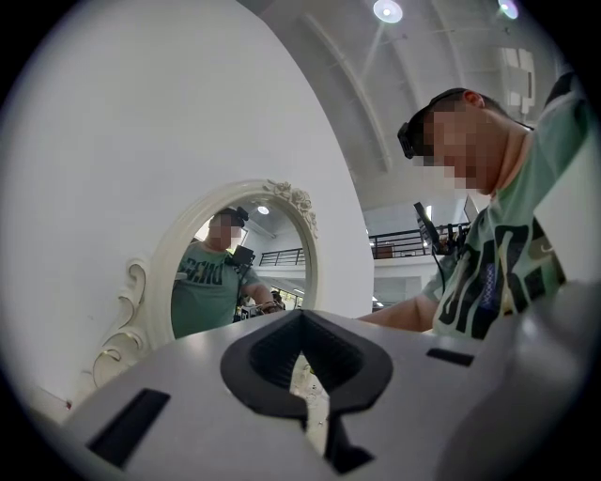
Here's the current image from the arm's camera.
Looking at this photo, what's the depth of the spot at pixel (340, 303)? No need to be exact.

761 mm

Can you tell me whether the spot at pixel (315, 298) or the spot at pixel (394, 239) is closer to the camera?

the spot at pixel (315, 298)

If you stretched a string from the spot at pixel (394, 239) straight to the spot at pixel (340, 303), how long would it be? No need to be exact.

4264 mm

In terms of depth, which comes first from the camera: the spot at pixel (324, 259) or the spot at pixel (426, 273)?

the spot at pixel (324, 259)

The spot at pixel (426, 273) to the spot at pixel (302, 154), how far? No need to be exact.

3996 mm

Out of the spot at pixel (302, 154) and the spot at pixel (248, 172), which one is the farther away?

the spot at pixel (302, 154)

